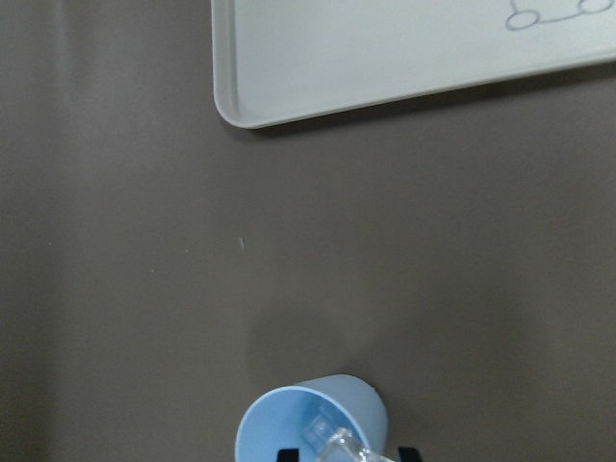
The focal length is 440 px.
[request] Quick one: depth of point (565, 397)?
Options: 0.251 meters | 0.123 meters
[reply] 0.251 meters
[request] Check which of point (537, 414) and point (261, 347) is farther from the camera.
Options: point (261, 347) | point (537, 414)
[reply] point (261, 347)
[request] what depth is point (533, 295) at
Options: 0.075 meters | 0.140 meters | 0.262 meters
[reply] 0.262 meters
